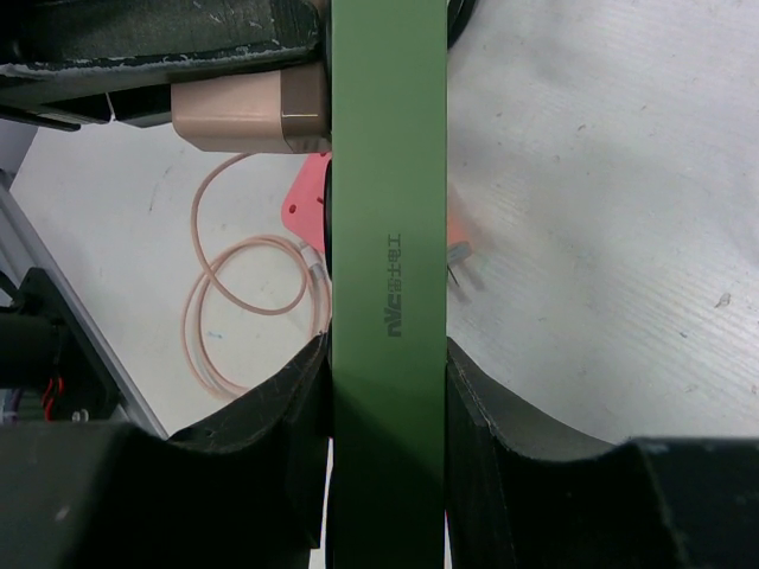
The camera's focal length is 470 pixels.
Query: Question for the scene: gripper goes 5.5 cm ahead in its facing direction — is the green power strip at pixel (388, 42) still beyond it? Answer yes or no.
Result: No
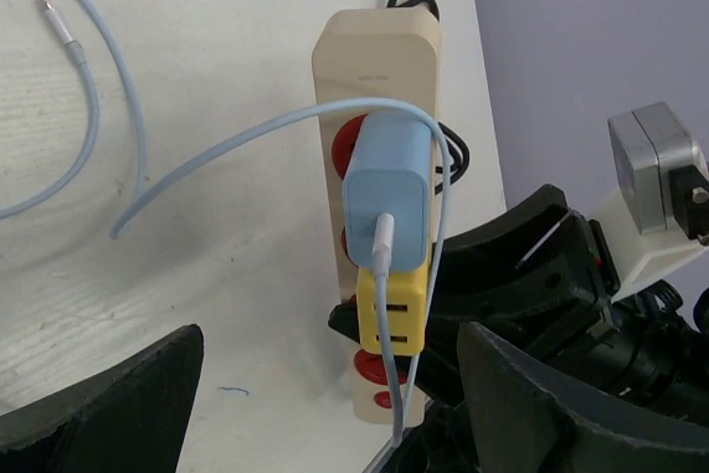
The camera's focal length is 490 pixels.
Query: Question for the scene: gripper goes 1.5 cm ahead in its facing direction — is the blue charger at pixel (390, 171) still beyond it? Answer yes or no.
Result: Yes
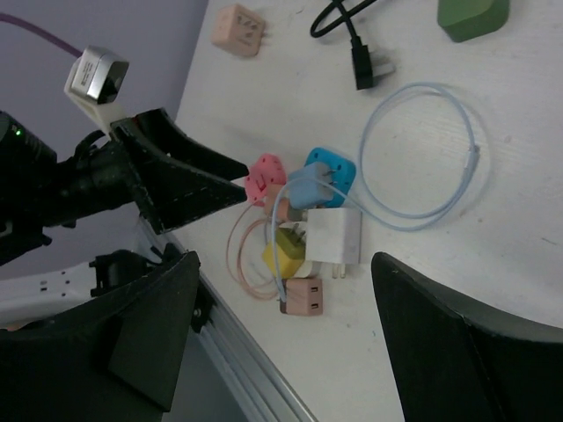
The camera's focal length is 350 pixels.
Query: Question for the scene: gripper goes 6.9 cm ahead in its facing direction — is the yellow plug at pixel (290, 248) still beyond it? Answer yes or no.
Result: Yes
